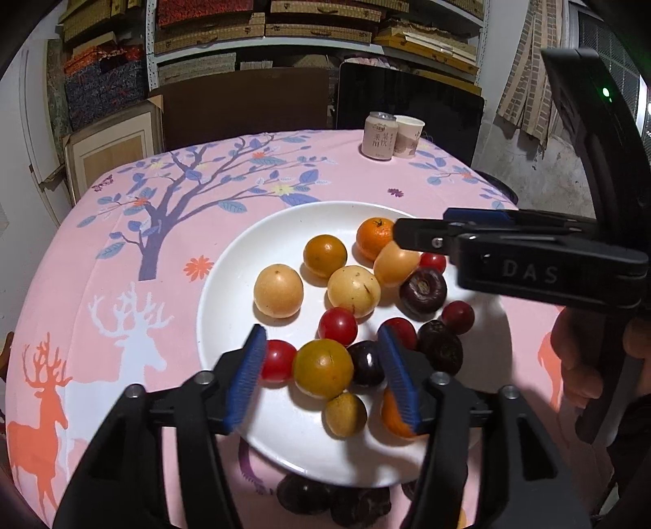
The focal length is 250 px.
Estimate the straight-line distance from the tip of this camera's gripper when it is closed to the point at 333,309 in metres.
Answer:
0.047

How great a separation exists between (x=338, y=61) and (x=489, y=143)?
3.644 ft

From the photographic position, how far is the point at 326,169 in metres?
0.403

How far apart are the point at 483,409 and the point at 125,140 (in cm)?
141.9

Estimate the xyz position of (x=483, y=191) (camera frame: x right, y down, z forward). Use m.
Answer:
(0.324, -0.154, 0.407)

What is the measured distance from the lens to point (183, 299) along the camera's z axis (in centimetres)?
20.7

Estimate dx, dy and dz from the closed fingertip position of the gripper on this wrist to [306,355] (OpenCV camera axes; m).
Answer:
(-0.008, 0.015, 0.005)

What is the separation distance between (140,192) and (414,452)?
1.599ft

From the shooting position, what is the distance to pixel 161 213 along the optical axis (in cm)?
29.1

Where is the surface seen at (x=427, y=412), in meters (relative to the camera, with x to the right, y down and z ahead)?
(0.032, 0.044, 0.063)

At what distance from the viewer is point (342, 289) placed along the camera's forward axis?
0.188m

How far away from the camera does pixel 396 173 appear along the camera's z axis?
41.9cm

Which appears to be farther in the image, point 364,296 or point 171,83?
point 171,83

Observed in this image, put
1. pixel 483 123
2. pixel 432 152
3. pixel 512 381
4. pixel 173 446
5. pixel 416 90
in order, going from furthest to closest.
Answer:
pixel 483 123
pixel 416 90
pixel 432 152
pixel 512 381
pixel 173 446

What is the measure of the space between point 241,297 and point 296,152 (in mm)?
347

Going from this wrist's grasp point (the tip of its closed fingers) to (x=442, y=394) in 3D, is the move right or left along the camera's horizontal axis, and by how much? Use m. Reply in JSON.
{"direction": "right", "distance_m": 0.039}

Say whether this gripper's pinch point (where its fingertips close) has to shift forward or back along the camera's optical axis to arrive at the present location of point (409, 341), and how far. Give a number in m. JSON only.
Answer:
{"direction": "forward", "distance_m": 0.035}

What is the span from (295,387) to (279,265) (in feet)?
0.294

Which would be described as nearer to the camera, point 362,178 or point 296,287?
point 296,287

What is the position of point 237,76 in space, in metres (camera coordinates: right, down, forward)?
(-0.396, -0.897, 0.870)

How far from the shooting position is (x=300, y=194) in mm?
343

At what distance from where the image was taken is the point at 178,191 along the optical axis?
0.329 metres

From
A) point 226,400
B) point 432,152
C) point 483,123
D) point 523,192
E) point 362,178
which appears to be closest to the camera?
point 226,400

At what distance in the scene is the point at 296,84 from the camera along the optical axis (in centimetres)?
97.4

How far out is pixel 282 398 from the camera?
6.02 inches

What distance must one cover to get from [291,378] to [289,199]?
241mm

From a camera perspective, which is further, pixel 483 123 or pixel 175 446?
pixel 483 123
